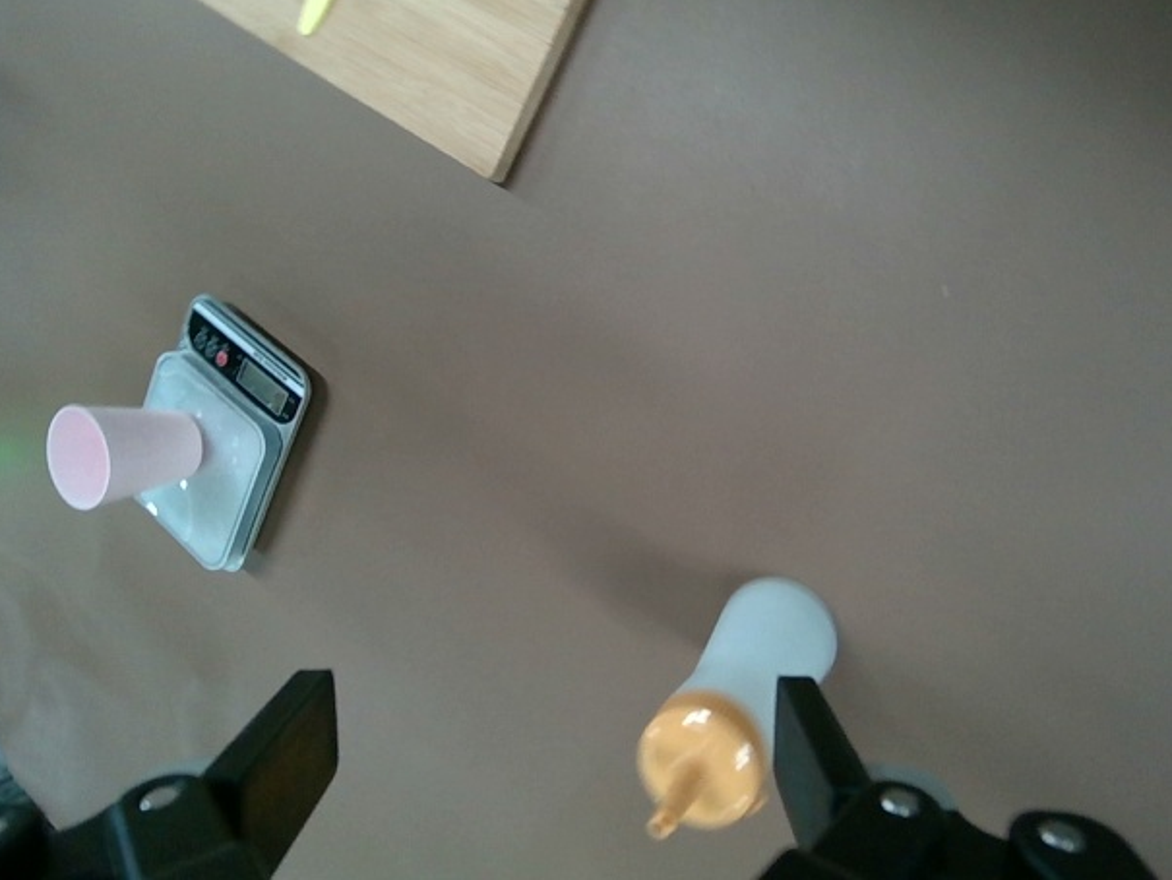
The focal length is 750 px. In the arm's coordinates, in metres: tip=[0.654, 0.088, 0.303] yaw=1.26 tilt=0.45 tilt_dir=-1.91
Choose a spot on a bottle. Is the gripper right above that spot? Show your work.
Bottle: at (708, 745)
Going straight down, the gripper lands at: (815, 469)
Offset right in the picture ≈ -0.015 m
Offset up in the picture ≈ -0.092 m
Picture right, in the arm's axes = (cos(yaw), sin(yaw)) = (cos(1.26), sin(1.26)) = (0.306, 0.952)
Picture up, in the arm's axes = (-sin(yaw), cos(yaw)) = (-0.952, 0.306)
Move = offset right × picture right + offset up × picture up = -0.015 × (0.306, 0.952) + (-0.092) × (-0.952, 0.306) = (0.083, -0.042) m
Goal = tip + move = (0.654, 0.088) + (0.083, -0.042) = (0.737, 0.046) m
Length of the move = √(0.083² + (-0.042)²) = 0.093 m
Lined up (within 0.02 m)? 0.093 ≥ 0.02, so no
